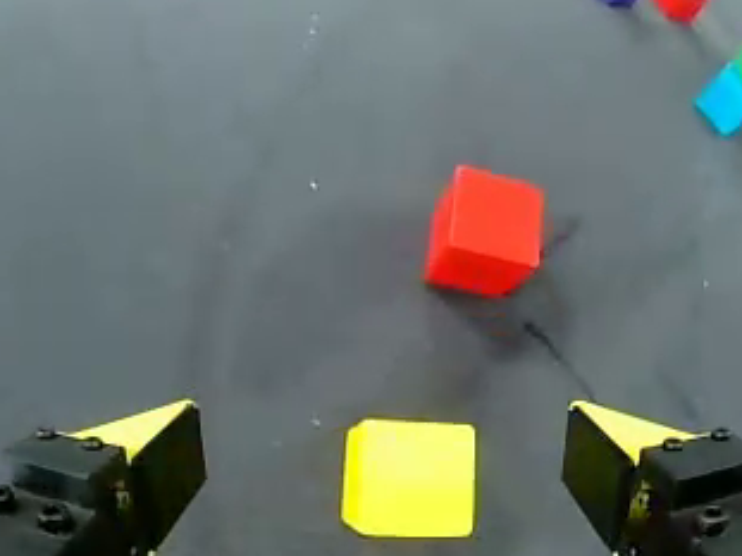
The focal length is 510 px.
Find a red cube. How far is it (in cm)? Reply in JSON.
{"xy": [485, 232], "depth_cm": 15.2}
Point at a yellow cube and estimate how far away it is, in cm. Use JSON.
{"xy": [411, 471], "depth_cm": 11.4}
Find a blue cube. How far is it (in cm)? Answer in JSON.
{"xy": [728, 101], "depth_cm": 24.9}
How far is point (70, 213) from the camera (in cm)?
15.4
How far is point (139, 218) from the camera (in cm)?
16.0
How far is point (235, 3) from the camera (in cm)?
22.0
